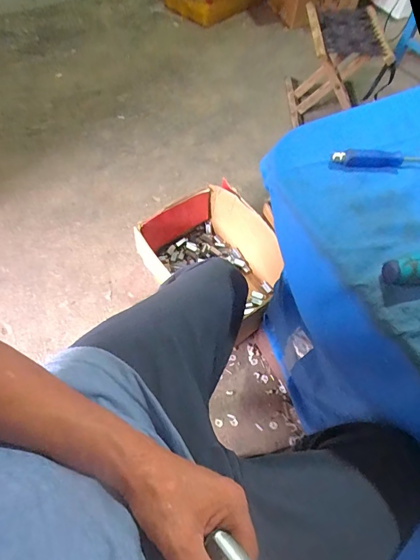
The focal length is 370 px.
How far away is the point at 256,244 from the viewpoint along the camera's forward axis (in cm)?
108.4

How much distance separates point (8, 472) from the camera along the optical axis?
0.849ft

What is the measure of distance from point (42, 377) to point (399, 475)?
1.525 ft

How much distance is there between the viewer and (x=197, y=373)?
47.3 centimetres

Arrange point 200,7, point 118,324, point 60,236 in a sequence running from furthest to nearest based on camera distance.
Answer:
point 200,7
point 60,236
point 118,324

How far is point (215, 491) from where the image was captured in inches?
10.85

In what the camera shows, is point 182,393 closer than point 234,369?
Yes

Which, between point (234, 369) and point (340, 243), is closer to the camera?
point (340, 243)

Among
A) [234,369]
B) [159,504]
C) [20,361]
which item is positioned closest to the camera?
[159,504]

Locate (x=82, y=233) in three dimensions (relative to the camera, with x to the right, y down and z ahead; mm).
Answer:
(-403, -146, 1177)

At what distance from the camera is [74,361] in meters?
0.43

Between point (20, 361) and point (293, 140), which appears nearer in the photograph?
point (20, 361)

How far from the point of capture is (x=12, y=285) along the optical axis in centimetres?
109.0

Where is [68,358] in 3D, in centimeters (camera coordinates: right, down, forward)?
(-16.5, 9.1, 43.3)

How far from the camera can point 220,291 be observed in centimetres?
55.7

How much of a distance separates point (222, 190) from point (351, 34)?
0.86 meters

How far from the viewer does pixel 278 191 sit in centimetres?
48.8

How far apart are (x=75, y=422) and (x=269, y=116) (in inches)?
58.48

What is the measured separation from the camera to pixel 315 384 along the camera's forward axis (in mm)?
655

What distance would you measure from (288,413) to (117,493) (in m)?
0.74

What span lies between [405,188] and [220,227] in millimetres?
689

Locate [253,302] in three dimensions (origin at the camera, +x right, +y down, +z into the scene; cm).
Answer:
(12.4, 6.4, 106.5)

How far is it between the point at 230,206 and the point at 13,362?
833 mm
